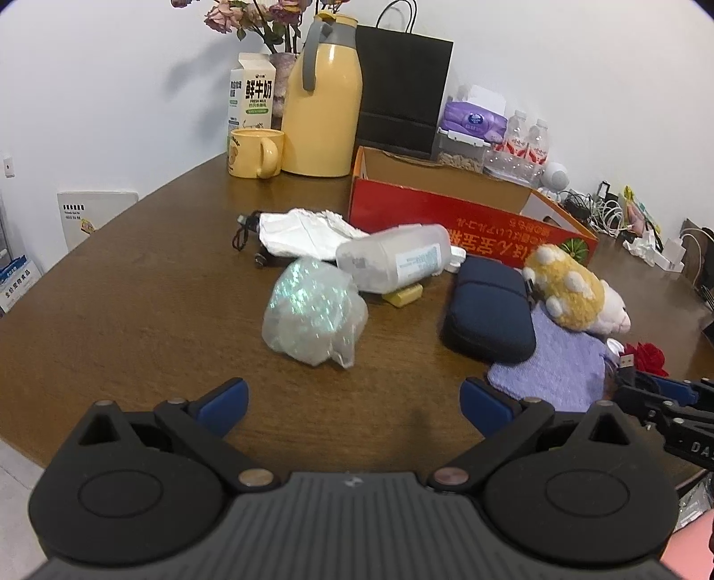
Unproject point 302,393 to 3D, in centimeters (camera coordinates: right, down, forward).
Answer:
(-3.1, 5.6, 19.0)

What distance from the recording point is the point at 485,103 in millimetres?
609

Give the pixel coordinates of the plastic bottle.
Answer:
[393, 258]

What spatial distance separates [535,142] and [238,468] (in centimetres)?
90.1

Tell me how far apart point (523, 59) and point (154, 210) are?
34.18 inches

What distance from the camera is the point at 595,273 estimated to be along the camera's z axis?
1.456 ft

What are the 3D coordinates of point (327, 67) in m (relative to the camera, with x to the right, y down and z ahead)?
(-0.045, -0.384, 0.455)

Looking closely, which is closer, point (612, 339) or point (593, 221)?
point (612, 339)

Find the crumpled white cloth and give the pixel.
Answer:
(303,232)

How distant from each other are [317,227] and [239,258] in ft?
0.263

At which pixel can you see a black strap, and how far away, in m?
(244, 236), 0.314 m

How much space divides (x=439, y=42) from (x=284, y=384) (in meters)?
0.693

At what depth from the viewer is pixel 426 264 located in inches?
10.48

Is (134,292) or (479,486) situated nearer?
(479,486)

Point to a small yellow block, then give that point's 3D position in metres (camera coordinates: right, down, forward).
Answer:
[405,295], at (0.041, -0.002, 0.272)

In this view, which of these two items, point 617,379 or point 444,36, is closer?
point 617,379

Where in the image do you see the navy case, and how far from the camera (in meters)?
(488, 307), 0.243 meters

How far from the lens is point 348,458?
0.159 metres

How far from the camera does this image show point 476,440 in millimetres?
177

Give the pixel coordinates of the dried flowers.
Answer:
(259,17)

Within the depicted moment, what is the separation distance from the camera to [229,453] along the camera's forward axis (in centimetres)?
6.7

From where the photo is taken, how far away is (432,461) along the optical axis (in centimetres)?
16.3

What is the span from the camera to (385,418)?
0.184 meters
